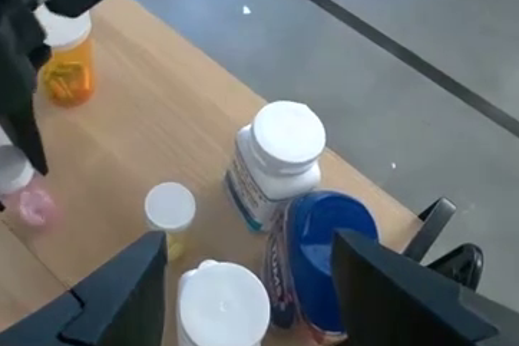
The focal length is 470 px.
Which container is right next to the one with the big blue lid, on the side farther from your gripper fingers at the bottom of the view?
A white bottle with a white cap is next to it.
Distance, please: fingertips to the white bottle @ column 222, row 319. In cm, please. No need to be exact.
Approximately 9cm.
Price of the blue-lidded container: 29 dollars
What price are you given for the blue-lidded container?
The price given is 29 dollars.
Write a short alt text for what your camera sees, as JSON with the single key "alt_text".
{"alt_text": "Several bottles with white or blue lids on a light wooden table, seen from above past dark gripper fingers."}
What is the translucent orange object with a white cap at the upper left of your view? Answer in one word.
Bottle
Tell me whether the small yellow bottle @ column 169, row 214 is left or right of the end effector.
Left for the small yellow bottle @ column 169, row 214.
